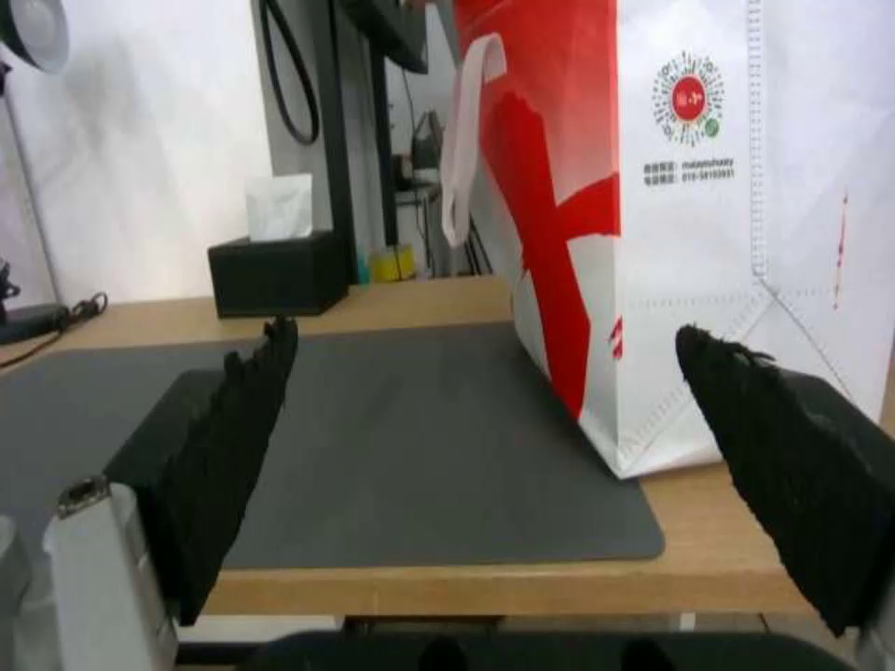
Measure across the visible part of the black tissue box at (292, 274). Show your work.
Real size ≈ 22.7 cm
Edges: (213, 282), (347, 270)
Apparent size = √((347 − 213)² + (282 − 270)²) = 135 px
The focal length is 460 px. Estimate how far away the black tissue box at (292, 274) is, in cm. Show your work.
Distance = focal length × real size ÷ apparent size = 460 × 22.7 ÷ 135 = 77.3 cm
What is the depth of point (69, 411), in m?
0.515
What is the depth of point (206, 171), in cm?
91.3
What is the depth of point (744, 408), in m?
0.098
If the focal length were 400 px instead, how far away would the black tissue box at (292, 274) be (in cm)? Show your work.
Distance = focal length × real size ÷ apparent size = 400 × 22.7 ÷ 135 = 67.3 cm
